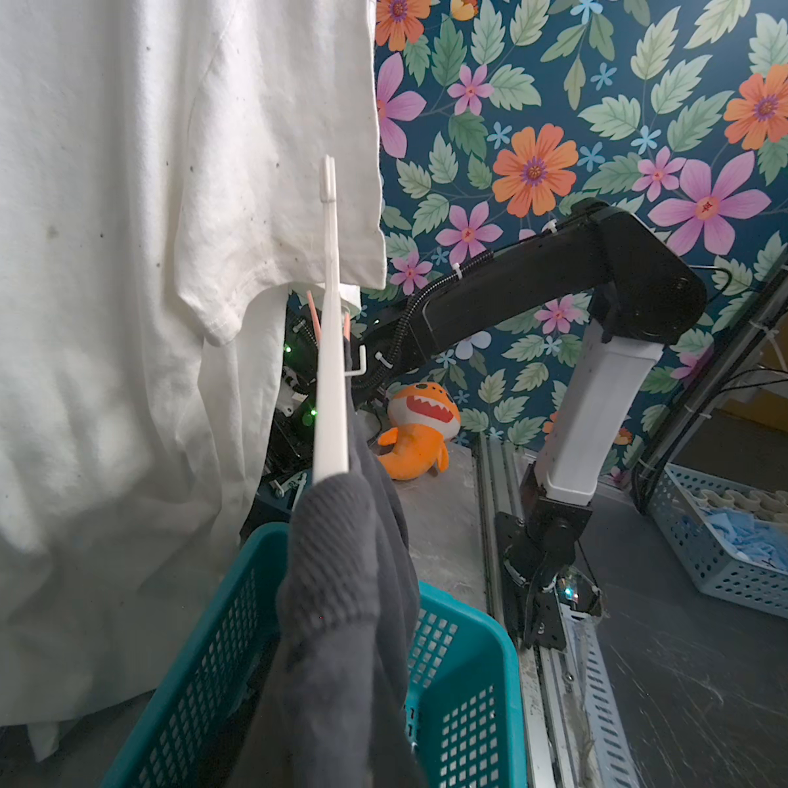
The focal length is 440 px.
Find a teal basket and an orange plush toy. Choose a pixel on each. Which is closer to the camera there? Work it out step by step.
Teal basket: at (463, 707), depth ~ 40.4 cm
Orange plush toy: at (423, 414), depth ~ 74.3 cm
Compare the depths: 40.4 < 74.3
Closer to the camera: teal basket
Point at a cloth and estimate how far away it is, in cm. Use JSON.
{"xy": [756, 543], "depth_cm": 67.4}
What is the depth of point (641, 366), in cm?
40.3
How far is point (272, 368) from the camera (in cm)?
41.6
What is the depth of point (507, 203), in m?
0.714
